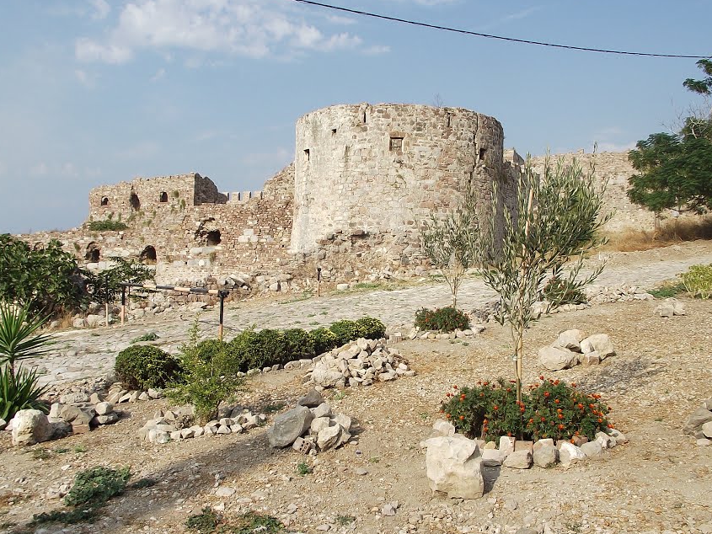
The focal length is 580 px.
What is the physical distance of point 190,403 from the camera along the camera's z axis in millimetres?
8644

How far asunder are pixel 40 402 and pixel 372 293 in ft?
37.8

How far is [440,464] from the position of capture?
5772mm

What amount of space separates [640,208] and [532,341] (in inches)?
952

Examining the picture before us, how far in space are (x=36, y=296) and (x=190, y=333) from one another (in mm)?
12309

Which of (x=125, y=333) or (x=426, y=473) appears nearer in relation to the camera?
(x=426, y=473)

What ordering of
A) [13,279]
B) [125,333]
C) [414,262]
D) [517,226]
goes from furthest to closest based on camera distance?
[414,262], [13,279], [125,333], [517,226]

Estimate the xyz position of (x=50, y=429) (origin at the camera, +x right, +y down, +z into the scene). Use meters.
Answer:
(-4.34, 2.32, 8.24)

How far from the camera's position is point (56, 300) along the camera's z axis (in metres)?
18.5

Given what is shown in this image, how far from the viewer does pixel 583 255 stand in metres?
7.73

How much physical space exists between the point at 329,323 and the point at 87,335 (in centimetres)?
642

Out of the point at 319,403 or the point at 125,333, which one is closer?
the point at 319,403

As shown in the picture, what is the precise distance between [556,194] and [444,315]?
6132 mm

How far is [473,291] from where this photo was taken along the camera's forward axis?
18.3m

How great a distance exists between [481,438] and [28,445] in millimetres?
6086

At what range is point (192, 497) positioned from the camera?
6.09 m

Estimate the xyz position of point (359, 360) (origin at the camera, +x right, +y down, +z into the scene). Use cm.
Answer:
(6, 166, 1024)

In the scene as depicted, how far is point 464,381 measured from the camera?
9455mm

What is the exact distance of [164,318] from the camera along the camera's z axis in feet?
58.9

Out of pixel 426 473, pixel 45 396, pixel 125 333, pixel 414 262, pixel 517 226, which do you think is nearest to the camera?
pixel 426 473

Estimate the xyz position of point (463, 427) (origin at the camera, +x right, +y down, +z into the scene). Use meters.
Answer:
(1.32, 1.98, 7.11)

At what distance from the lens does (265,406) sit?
30.0ft

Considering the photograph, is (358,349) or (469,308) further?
(469,308)
